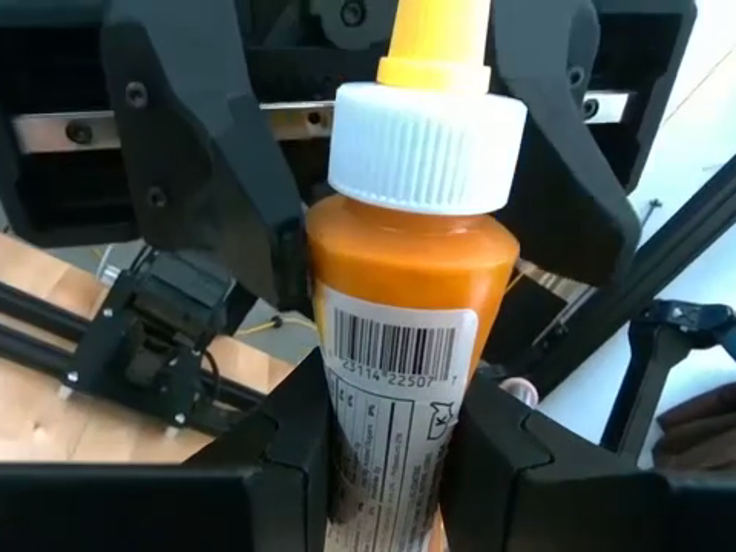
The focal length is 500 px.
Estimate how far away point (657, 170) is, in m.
3.034
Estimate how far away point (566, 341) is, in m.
0.494
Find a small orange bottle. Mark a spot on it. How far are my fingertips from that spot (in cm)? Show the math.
Where the fingertips would meet: pixel (374, 368), depth ≈ 11.0 cm
Small orange bottle: pixel (413, 255), depth ≈ 6.7 cm
Ahead = object depth - fingertip depth = 6.7 - 11.0 = -4.3 cm
Right of the fingertips ≈ 0.1 cm
Down from the fingertips ≈ -2.3 cm
Straight-line distance = sqrt(ahead^2 + right^2 + down^2) = sqrt((-4.3)^2 + 0.1^2 + (-2.3)^2) = 4.9 cm
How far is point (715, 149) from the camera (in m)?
2.935
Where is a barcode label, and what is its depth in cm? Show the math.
Pixel: (400, 350)
Edge pixels: (335, 336), (451, 355)
Span in pixels = sqrt((451 - 335)^2 + (355 - 336)^2) = 118 px
Real span ≈ 1.8 cm
Depth = focal length * real span / span in pixels = 500 * 1.8 / 118 = 7.6 cm
